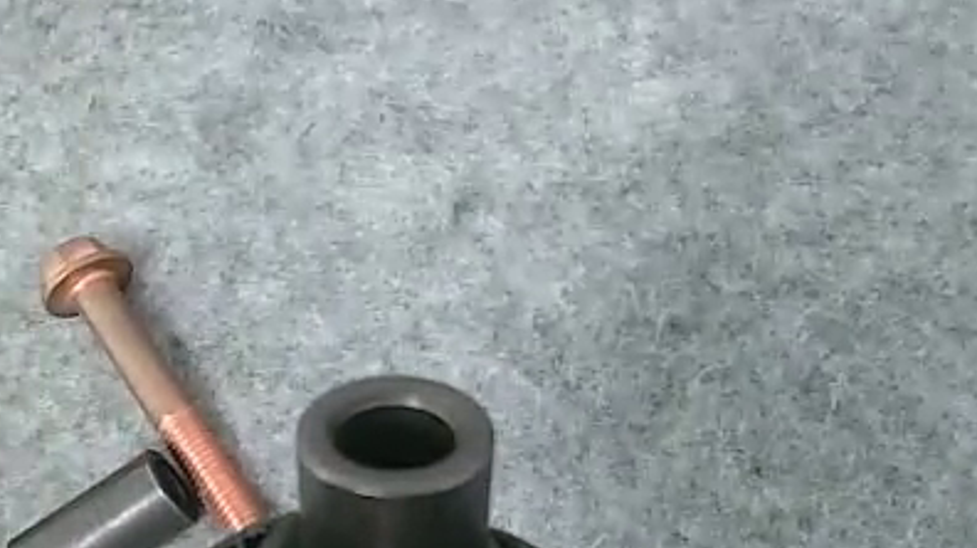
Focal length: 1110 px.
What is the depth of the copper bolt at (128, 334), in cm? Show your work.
Physical size ~ 7.0 cm
Edges: (58, 246), (260, 499)
Size in pixels = sqrt((260 - 58)**2 + (499 - 246)**2) = 324 px
Distance = focal length * physical size / size in pixels = 1110 * 7.0 / 324 = 24.0 cm
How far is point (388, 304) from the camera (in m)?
0.240
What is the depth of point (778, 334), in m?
0.224
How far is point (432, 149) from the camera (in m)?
0.248
